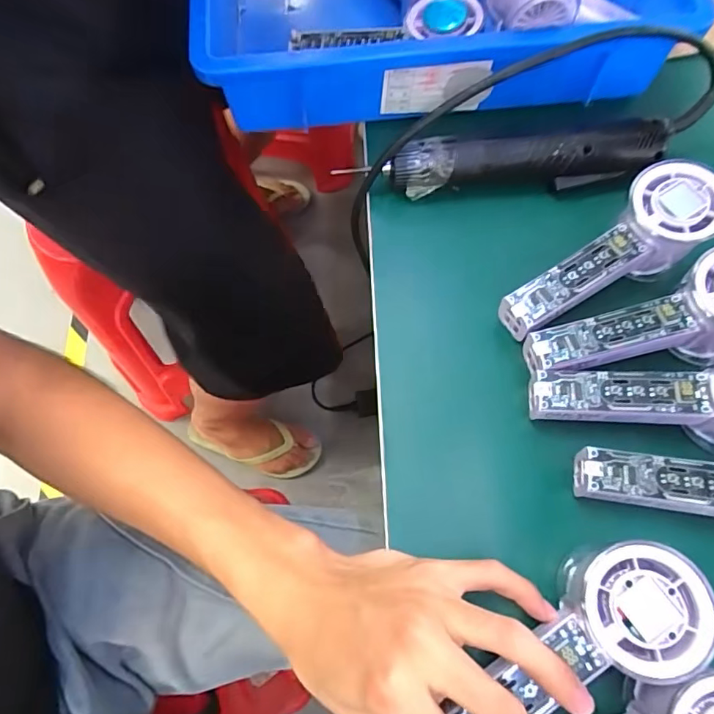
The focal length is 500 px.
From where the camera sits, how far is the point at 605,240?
32.0 cm

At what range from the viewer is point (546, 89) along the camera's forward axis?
1.293 feet

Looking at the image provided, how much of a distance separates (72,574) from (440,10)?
1.653ft

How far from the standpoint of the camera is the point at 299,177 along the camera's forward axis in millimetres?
1352

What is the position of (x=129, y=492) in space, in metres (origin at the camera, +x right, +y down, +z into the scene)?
(-0.133, 0.079, 0.295)

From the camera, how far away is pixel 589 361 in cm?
30.8

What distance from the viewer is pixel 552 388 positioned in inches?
11.62

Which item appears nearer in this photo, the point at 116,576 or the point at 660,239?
the point at 660,239

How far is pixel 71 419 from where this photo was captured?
0.31 metres

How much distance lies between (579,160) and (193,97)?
29.3 centimetres

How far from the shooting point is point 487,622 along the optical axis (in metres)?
0.23

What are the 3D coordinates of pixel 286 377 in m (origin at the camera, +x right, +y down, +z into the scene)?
(-0.094, 0.027, 0.675)

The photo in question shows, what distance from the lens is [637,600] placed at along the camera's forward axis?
0.751ft

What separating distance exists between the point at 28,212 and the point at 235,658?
429 mm

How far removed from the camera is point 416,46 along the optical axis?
13.43 inches

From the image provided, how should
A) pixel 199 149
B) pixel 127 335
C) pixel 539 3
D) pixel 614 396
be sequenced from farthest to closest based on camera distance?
pixel 127 335
pixel 199 149
pixel 539 3
pixel 614 396

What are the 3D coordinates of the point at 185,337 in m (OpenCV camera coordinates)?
(-0.206, -0.023, 0.609)

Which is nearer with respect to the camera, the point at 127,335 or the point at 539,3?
the point at 539,3

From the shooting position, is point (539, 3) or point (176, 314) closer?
point (539, 3)

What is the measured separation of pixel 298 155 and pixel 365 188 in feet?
3.21

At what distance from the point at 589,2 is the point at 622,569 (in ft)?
1.25

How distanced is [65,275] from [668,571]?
744 mm

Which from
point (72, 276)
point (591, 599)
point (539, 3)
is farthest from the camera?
point (72, 276)
